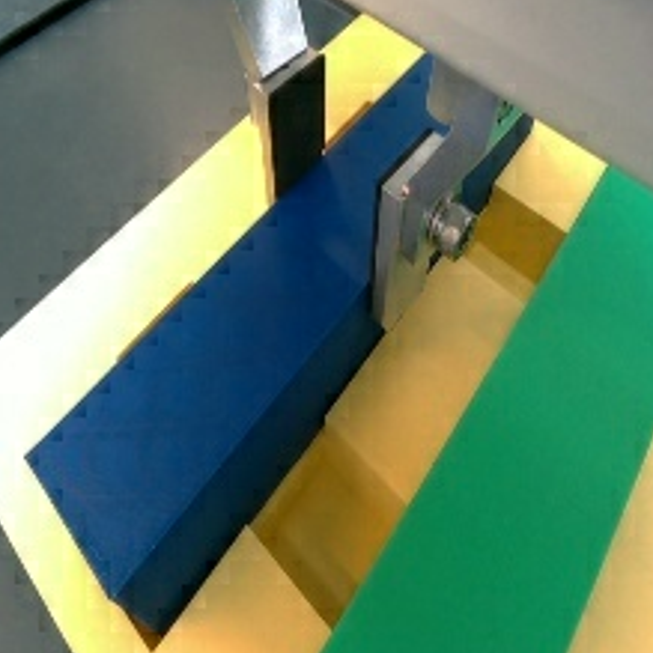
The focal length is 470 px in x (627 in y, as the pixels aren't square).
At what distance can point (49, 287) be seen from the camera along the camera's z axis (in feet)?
0.763

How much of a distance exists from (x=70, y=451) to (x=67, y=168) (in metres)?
0.199

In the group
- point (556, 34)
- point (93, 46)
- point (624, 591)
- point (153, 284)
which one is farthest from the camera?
point (93, 46)

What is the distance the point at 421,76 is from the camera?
0.188 meters

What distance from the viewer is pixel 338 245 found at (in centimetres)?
14.9

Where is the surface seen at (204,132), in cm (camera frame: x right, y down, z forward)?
(-7.5, -8.9, 28.4)

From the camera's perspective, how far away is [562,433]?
11.0 centimetres

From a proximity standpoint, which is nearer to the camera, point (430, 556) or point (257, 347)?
point (430, 556)

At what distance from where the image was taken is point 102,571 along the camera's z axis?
105mm

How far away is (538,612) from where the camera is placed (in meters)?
0.092

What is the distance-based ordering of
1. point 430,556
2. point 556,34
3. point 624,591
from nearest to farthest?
point 556,34 → point 430,556 → point 624,591

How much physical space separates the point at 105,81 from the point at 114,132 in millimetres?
43

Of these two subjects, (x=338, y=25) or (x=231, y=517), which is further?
(x=338, y=25)

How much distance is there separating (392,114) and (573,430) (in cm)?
10.9

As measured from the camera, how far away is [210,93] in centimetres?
30.0

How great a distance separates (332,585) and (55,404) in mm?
98

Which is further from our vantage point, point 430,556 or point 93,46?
point 93,46

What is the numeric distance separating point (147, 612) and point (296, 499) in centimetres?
5.4

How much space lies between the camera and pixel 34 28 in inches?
13.09

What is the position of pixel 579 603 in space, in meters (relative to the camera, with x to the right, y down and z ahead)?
(0.051, 0.042, 0.093)

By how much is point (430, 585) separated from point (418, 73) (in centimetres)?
15.0

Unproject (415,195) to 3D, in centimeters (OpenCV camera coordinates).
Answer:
(2.2, -2.5, 11.8)

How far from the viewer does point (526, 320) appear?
125 millimetres
